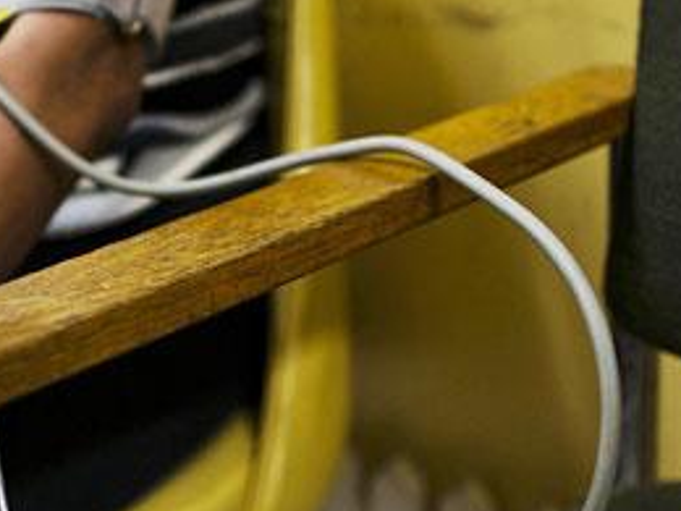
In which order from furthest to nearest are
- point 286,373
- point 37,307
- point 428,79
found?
point 428,79
point 286,373
point 37,307

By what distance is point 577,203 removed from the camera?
981 millimetres

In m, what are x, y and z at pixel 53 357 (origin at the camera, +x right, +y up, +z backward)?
(-0.11, -0.04, -0.45)

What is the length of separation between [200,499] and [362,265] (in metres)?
0.39

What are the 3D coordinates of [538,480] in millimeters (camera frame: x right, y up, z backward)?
(169, -196, -1083)

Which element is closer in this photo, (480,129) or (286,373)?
(480,129)

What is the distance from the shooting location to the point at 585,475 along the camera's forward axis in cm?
105

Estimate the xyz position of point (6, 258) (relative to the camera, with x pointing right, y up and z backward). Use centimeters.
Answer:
(-18, 0, -64)

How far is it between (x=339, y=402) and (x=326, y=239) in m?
0.34

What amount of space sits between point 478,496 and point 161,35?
543 mm

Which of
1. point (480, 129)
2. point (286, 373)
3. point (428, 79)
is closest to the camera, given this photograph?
point (480, 129)

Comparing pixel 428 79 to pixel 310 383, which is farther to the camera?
pixel 428 79

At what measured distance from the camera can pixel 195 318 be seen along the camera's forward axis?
20.0 inches

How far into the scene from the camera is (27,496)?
2.26 ft

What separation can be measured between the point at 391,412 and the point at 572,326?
0.21 meters

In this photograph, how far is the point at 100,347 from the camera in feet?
1.53

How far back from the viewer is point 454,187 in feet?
2.06

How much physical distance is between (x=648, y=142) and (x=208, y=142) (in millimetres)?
275

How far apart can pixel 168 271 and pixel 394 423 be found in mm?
681

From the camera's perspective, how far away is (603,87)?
76 cm

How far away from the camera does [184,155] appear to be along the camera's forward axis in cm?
80

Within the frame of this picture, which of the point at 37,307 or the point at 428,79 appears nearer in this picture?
the point at 37,307

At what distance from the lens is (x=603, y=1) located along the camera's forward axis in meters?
0.93
